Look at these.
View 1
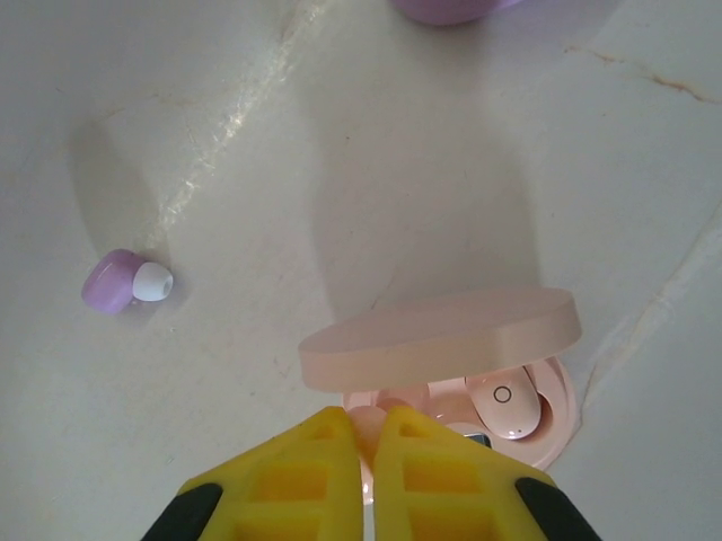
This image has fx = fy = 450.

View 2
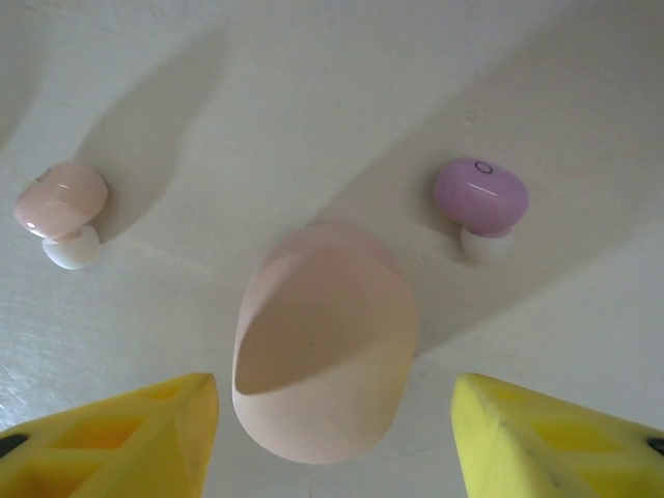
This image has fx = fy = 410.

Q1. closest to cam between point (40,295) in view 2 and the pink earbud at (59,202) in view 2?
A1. pink earbud at (59,202) in view 2

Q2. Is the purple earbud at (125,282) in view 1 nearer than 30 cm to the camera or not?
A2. yes

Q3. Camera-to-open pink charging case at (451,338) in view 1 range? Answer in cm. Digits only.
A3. 7.6

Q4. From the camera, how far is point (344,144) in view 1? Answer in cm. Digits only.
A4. 13.2

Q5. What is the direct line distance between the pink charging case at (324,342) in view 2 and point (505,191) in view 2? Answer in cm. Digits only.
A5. 5.2

